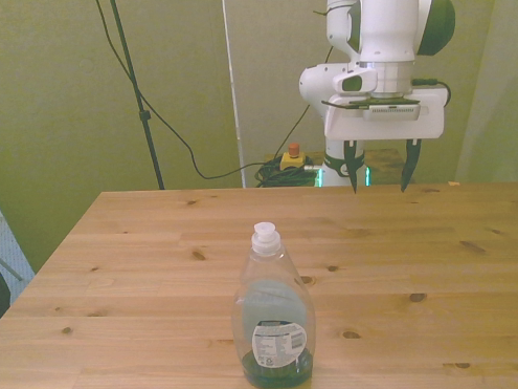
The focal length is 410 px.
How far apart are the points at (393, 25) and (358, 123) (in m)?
0.153
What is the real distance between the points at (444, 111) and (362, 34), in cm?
18.1
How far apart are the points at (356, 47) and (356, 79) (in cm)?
7.9
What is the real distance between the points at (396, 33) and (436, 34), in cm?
12.1
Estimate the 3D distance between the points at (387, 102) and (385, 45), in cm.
8.4
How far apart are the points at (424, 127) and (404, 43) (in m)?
0.139
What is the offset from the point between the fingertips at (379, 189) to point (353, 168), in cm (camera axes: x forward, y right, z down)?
-2.5, -5.2, -3.5
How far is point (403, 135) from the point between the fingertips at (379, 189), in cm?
10.7
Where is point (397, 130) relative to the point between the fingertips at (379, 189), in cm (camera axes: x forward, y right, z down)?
-6.2, 1.5, -9.3
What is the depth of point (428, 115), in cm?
66.9
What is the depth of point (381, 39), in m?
0.608
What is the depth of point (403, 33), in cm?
60.1
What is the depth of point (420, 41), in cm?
68.6
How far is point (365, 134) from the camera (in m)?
0.686
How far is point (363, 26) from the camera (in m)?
0.623
